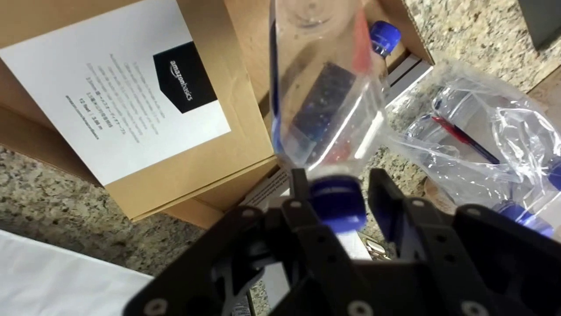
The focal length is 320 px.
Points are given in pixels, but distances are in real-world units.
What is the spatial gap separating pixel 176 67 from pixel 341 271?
0.750ft

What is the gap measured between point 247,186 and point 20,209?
9.91 inches

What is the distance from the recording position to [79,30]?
22.2 cm

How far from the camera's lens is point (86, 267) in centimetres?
34.2

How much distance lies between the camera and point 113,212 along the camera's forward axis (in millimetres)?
392

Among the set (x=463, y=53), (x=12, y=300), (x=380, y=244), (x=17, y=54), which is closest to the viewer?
(x=17, y=54)

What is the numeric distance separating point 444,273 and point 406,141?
0.335m

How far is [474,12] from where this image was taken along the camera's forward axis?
37.1 cm

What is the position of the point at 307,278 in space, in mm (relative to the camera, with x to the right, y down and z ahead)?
(7, 33, 88)

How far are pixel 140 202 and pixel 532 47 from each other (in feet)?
1.723

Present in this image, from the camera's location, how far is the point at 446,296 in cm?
7.4

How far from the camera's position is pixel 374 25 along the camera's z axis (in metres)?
0.321

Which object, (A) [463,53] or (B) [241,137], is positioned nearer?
(B) [241,137]

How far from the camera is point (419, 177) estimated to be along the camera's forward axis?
528 millimetres

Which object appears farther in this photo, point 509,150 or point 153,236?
point 153,236

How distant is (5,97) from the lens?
0.905 ft

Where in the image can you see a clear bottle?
(324, 96)

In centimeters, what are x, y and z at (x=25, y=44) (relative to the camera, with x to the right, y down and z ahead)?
(-17.1, -7.6, 21.5)

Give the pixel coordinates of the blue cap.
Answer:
(337, 205)
